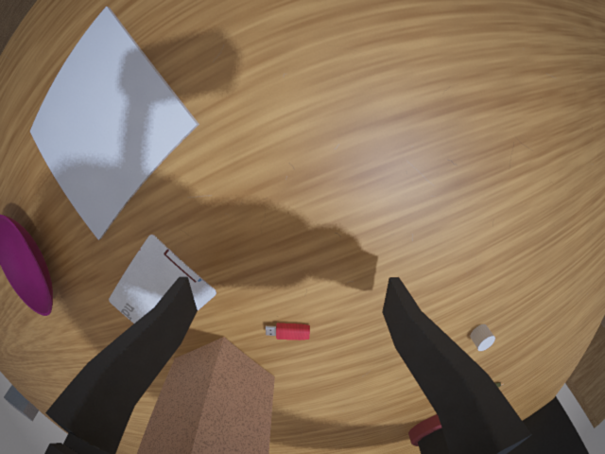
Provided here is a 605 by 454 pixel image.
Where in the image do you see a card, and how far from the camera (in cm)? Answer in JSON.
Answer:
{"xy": [154, 280], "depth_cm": 14.3}

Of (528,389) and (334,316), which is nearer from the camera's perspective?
(334,316)

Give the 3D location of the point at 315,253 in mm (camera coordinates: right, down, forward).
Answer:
(7, 14, 136)

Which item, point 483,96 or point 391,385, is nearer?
point 483,96

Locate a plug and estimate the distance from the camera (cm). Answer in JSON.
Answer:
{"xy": [288, 331], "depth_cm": 15.0}

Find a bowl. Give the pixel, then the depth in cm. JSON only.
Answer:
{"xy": [25, 267], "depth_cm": 14.1}

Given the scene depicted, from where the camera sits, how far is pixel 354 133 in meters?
0.112

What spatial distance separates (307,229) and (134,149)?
10.2 cm

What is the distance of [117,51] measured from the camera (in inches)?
3.42

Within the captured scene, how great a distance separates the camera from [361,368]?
0.585 feet

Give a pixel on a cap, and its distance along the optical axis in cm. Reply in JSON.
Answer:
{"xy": [482, 337], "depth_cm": 15.6}

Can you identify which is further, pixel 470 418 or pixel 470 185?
pixel 470 185

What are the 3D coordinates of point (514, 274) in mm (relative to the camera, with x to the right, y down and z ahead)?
(164, 37, 147)

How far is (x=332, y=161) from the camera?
11.7 centimetres

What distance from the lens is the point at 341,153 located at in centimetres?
11.6

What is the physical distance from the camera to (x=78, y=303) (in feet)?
0.517

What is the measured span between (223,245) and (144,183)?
57 millimetres

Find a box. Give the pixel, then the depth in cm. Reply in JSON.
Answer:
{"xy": [212, 405], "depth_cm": 11.4}

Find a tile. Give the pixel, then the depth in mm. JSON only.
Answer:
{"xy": [108, 122], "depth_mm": 102}

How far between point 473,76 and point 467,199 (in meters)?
0.070

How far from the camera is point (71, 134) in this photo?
102mm

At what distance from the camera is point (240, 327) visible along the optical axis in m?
0.159

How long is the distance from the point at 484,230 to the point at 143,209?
0.674 ft
